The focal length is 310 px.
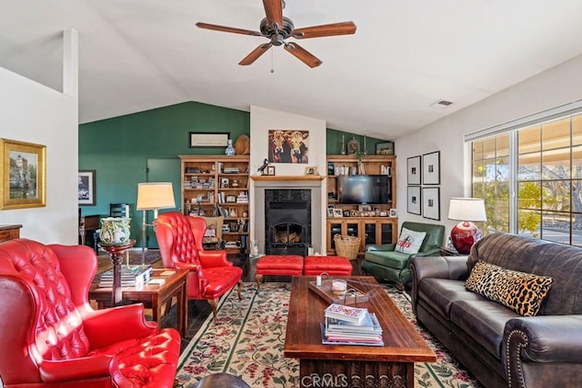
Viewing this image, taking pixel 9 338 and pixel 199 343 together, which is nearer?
pixel 9 338

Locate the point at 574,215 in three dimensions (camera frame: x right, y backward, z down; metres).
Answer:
(2.35, -2.57, 0.18)

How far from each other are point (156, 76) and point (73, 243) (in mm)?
2790

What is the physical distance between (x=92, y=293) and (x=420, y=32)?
324 centimetres

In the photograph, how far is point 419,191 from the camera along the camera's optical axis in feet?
17.6

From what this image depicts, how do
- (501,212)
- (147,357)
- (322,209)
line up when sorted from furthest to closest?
(322,209), (501,212), (147,357)

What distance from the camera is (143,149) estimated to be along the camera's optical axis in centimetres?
668

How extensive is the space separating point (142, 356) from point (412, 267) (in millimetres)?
2458

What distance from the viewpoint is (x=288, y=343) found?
5.83 ft

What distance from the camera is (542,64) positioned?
2586 mm

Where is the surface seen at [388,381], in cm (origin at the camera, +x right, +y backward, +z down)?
(54, -173, 104)

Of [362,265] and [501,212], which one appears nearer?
[501,212]

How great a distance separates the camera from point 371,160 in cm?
642

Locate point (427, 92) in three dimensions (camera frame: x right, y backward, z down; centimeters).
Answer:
(163, -370, -122)

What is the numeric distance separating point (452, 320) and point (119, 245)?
2.48 meters

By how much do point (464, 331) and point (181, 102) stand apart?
636 cm

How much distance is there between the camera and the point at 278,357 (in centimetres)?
245

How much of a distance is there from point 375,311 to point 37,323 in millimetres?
1971

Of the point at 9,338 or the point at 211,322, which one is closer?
the point at 9,338

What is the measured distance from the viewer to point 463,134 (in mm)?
4032

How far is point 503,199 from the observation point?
11.3 feet

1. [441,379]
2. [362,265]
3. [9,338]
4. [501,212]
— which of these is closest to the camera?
[9,338]

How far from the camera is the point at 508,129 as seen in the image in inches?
125
